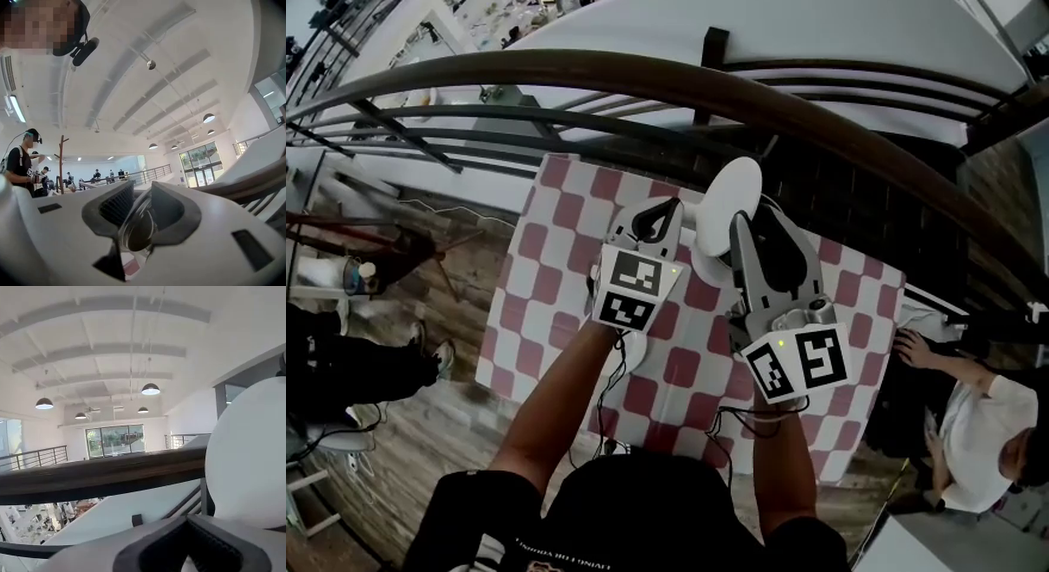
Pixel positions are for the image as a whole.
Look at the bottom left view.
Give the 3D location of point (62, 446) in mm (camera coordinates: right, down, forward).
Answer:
(-4154, 744, 6633)

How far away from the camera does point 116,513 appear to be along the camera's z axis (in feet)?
5.628

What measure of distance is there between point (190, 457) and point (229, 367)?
2.586 m

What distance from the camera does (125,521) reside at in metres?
1.715

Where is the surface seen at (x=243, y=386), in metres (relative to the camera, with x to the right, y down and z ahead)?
(2.835, -1.409, 3.082)

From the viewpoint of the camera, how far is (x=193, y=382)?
3.509 meters

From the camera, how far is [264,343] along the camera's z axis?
1180 millimetres

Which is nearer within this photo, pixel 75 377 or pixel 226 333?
pixel 226 333

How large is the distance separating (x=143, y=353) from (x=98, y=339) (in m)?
1.323

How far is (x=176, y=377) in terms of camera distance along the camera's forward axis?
15.543ft

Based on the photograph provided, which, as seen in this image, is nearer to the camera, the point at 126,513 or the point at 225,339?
the point at 126,513

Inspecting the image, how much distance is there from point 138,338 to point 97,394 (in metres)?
3.396

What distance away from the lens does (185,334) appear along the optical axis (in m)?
3.073

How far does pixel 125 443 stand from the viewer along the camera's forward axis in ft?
21.462

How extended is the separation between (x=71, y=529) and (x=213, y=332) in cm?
452.8

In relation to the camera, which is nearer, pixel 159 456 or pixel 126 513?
pixel 159 456

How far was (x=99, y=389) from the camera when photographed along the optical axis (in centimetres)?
603.6

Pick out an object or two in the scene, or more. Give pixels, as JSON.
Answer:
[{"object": "lid", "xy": [275, 452]}]
